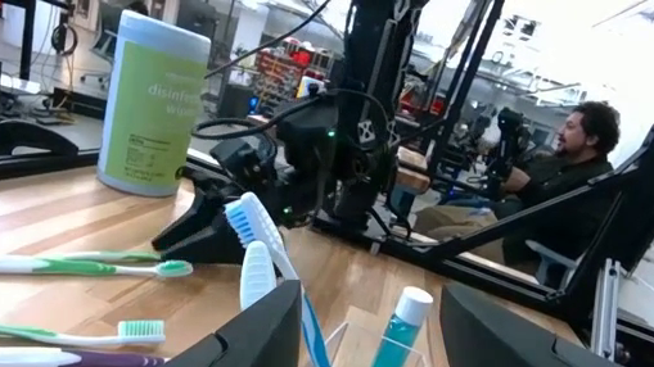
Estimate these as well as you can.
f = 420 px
How far is the toothbrush at pixel (0,358) from where the picture was taken, in centimeters? 26.8
How far in front of the tool tip does the white-capped blue bottle at pixel (409,316) sit along the gripper's pointing direction, ignoring sideways offset, in centimeters? 19.9
How far must I translate sideways so my jaws align with the toothbrush at pixel (0,358), in centimeters? left: 22.7
